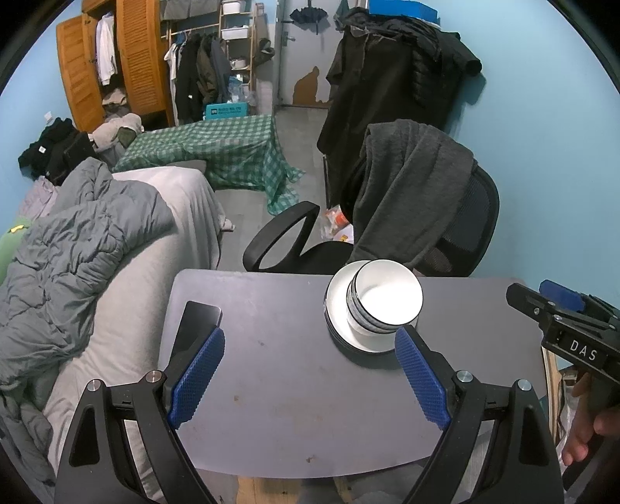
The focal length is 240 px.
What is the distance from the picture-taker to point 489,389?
0.06 meters

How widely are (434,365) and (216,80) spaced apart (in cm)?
193.9

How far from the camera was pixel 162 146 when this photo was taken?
1191 mm

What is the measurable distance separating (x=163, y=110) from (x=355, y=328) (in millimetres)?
2168

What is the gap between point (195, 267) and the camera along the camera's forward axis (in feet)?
3.11

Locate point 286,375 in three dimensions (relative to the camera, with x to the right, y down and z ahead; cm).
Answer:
(-3.6, 18.2, 34.4)

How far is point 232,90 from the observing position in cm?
138.5

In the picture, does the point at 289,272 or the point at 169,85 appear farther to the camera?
the point at 169,85

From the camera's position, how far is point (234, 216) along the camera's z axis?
1.35m

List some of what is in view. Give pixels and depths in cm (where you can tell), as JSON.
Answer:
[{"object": "grey table", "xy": [302, 407], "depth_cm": 31.9}, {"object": "grey duvet", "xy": [78, 256]}, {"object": "black phone", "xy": [200, 322], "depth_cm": 36.7}, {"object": "black office chair", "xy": [457, 233], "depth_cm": 53.2}]

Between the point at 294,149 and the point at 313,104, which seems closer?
the point at 294,149

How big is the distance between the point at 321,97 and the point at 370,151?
2339 mm

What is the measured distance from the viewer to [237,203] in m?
1.41

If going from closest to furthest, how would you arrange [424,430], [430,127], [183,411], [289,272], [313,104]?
[183,411] → [424,430] → [430,127] → [289,272] → [313,104]

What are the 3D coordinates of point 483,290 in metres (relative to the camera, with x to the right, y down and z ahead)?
(0.426, 0.073, 0.467)

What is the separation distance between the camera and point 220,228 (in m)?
1.27

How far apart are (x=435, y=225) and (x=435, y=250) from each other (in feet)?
0.31

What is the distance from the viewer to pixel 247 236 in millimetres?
1289
